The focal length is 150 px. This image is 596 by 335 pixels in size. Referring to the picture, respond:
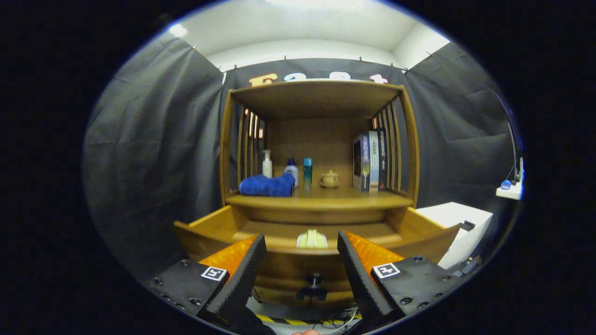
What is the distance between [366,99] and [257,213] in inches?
24.98

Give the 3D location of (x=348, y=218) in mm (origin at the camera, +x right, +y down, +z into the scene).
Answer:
(164, 205, 491)

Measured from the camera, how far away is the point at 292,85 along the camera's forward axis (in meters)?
0.40

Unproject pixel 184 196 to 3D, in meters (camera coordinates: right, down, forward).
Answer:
(-0.824, 0.224, 0.789)

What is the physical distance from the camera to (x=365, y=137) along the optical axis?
52.5cm

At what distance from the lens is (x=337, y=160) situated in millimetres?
722

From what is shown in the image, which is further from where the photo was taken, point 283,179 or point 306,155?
point 306,155

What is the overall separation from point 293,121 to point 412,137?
0.58 m

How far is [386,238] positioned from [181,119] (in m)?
1.32

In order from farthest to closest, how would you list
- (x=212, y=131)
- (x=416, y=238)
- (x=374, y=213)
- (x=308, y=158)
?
1. (x=212, y=131)
2. (x=308, y=158)
3. (x=374, y=213)
4. (x=416, y=238)

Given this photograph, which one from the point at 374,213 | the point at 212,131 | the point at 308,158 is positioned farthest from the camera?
the point at 212,131

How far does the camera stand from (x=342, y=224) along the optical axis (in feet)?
1.61

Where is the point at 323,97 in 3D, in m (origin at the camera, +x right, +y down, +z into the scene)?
(0.076, -0.293, 0.477)

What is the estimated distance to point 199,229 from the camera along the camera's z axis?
0.817 feet

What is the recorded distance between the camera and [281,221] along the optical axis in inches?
20.39

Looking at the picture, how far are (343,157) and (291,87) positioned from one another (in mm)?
451

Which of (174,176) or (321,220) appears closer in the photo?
(321,220)

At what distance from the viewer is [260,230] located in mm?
442

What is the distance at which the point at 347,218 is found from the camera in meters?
0.49

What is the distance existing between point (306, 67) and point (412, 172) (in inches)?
44.59

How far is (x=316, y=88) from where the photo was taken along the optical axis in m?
0.41

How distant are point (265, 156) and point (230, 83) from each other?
3.229 ft

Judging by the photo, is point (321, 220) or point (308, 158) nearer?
point (321, 220)
